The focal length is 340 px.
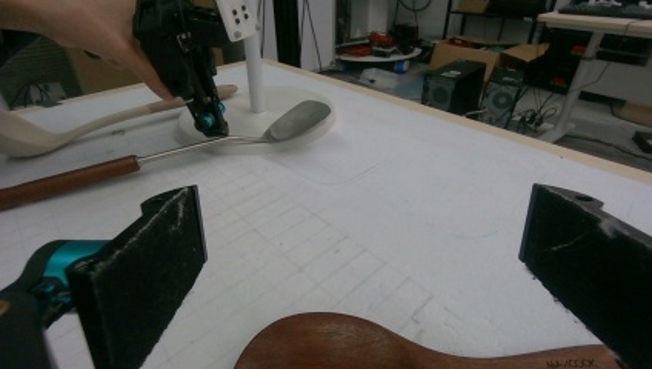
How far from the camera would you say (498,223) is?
275 mm

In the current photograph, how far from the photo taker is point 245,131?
1.330ft

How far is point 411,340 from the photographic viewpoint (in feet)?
0.629

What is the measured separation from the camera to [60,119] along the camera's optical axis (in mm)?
477

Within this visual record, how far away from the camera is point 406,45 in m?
2.947

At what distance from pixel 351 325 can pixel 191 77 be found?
0.257 m

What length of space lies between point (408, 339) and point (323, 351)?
0.170 feet

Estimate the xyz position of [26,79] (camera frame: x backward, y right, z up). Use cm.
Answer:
(-209.5, -188.9, 66.0)

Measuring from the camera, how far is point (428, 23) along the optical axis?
3.206 m

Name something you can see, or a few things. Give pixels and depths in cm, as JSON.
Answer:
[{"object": "pale cream spoon", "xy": [46, 134], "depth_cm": 40.0}, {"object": "metal spoon", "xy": [297, 119], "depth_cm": 39.3}]

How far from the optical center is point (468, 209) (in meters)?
0.291

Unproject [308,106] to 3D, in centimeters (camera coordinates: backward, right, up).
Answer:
(-40.7, -2.2, 9.4)

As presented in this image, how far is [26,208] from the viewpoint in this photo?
0.983 ft

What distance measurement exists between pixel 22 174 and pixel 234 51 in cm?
212.7

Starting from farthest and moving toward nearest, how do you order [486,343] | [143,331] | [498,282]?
[498,282], [486,343], [143,331]

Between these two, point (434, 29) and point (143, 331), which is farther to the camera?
point (434, 29)

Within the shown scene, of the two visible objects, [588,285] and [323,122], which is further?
[323,122]

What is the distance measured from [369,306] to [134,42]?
0.951 feet
